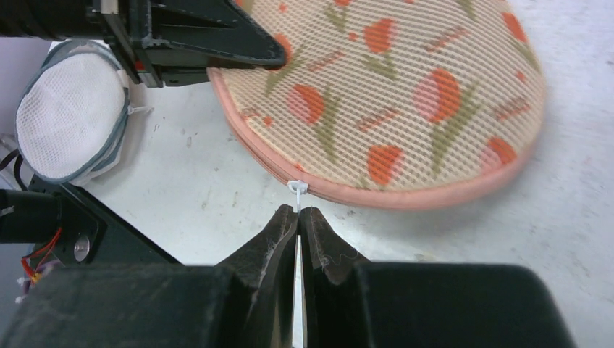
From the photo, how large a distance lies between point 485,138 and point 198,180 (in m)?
0.247

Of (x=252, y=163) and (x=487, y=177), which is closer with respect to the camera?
(x=487, y=177)

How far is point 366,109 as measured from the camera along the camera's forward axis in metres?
0.163

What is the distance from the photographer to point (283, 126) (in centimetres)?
17.1

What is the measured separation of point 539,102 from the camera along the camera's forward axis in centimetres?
15.2

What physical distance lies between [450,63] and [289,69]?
0.290 feet

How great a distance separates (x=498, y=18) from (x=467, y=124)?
6.6 centimetres

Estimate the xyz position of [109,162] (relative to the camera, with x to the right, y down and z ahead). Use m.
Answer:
(-0.216, -0.013, 0.345)

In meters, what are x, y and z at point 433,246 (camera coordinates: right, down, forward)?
(0.081, 0.045, 0.196)

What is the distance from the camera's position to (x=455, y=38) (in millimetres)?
161

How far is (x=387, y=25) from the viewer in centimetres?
17.4

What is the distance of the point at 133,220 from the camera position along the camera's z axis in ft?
1.123

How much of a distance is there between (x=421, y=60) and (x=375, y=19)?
0.039 metres

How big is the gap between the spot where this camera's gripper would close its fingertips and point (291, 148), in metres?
0.034

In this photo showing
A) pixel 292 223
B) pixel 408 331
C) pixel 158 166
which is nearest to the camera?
pixel 408 331

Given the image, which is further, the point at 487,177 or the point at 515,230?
the point at 515,230

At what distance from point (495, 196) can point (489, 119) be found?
6.0 cm

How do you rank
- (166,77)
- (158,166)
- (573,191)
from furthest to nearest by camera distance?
1. (158,166)
2. (166,77)
3. (573,191)

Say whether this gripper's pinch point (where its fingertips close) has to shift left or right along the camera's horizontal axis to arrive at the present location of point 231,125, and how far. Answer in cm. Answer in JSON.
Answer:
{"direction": "left", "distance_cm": 3.9}

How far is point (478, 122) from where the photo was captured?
0.488ft

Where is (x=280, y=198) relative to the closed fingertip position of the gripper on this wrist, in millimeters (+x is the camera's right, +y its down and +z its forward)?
(-17, 2, 108)

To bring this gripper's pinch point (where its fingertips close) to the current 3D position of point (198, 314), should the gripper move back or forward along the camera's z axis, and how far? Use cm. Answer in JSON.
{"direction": "back", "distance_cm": 11.6}

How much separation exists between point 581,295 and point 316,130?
0.161m

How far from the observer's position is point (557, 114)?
178 millimetres

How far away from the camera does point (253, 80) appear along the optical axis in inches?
7.43

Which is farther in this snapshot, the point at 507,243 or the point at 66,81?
the point at 66,81

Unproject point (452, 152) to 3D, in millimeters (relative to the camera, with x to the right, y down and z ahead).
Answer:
(69, -10, 147)
